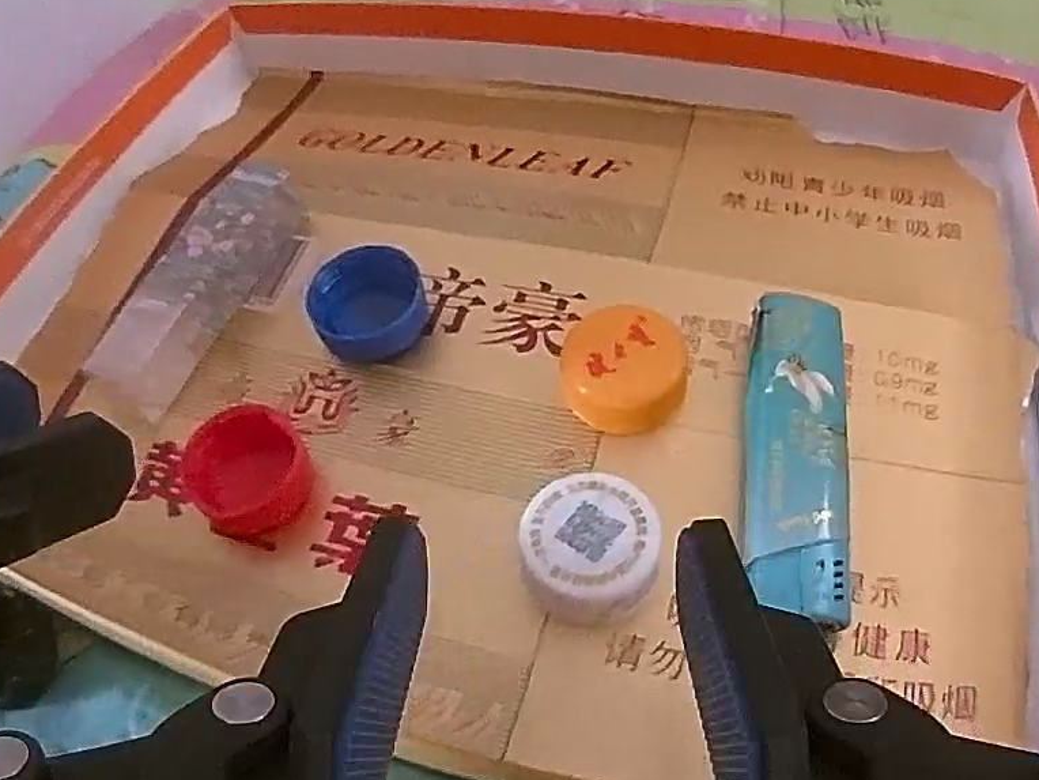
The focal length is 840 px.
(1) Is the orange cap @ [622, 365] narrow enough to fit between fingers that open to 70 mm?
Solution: yes
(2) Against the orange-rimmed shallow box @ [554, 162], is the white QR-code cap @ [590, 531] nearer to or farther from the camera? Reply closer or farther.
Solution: closer
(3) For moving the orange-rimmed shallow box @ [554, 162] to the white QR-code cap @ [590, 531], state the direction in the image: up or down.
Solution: down
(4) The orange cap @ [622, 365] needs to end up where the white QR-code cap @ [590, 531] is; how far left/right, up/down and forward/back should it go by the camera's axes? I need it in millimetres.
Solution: left 8 mm, down 32 mm, back 25 mm
